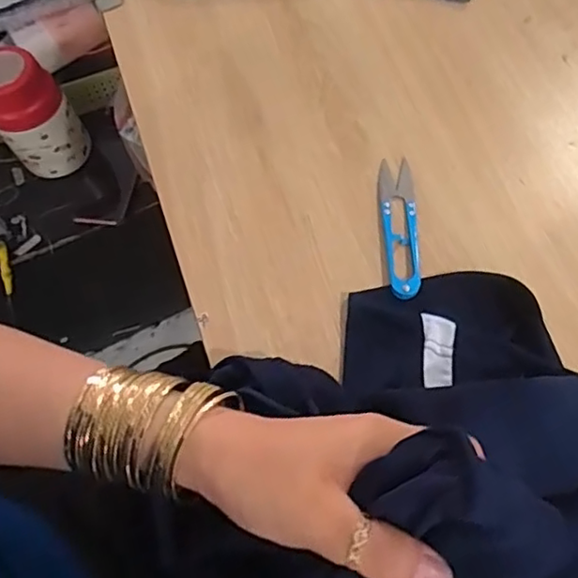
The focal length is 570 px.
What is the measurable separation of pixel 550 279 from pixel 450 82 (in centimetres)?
19.7

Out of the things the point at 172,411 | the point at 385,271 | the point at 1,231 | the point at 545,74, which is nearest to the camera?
the point at 172,411

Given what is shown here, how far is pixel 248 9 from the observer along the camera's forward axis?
0.537 meters

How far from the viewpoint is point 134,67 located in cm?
51.9

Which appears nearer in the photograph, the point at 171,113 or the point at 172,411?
the point at 172,411

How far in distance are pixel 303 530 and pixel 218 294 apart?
0.715ft

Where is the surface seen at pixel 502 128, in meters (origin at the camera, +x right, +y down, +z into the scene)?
(0.189, -0.141, 0.470)

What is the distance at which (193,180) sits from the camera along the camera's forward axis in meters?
0.478

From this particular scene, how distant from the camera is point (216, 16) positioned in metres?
0.542

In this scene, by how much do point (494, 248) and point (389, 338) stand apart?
0.367ft

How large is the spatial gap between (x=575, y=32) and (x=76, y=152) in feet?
2.322

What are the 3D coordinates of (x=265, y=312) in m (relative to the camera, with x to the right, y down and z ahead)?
(-0.015, 0.013, 0.436)

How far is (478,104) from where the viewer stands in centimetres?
47.8

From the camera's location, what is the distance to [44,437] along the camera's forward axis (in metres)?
0.338

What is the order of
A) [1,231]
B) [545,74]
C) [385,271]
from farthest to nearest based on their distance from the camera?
[1,231]
[545,74]
[385,271]

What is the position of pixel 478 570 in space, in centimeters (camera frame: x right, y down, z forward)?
(7.3, 10.3, 23.9)

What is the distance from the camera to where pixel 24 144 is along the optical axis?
823mm

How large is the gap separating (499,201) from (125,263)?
1.948ft

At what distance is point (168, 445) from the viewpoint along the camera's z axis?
11.64 inches

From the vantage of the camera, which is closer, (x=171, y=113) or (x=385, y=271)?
(x=385, y=271)

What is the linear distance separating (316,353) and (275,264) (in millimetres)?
74

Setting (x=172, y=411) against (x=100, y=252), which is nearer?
(x=172, y=411)

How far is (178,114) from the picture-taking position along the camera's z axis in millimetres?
498
